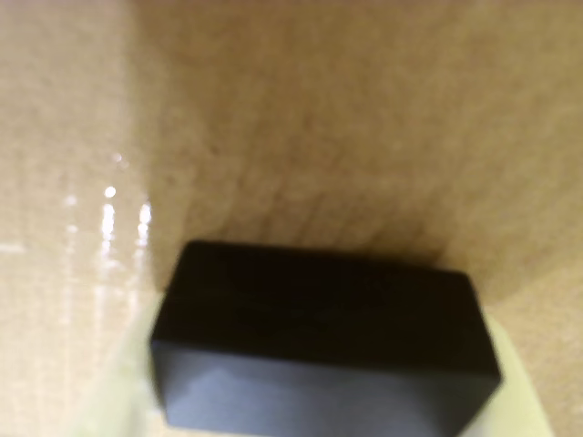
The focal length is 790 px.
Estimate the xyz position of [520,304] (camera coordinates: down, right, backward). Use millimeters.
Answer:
(13, 35, -115)

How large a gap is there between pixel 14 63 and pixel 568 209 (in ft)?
0.235

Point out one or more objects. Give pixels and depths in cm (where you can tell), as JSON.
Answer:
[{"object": "brown cardboard sheet", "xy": [301, 127], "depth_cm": 9.0}, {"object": "black block", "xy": [323, 341]}]

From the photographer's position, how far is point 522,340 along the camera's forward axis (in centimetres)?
12.1

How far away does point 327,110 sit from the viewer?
0.290 ft

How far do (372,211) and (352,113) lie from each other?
16 millimetres

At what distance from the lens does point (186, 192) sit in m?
0.096

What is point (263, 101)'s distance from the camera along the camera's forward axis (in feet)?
0.286

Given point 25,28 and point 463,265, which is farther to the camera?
point 463,265

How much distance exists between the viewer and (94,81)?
0.084 meters

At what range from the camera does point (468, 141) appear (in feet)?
0.303

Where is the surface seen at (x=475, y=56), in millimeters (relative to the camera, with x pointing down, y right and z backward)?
(-18, 20, -84)

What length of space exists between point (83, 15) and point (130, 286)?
42 millimetres

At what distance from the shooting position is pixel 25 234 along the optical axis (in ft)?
0.326

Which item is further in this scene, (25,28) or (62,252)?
(62,252)

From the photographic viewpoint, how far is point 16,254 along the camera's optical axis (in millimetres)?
102

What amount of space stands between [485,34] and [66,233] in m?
0.058
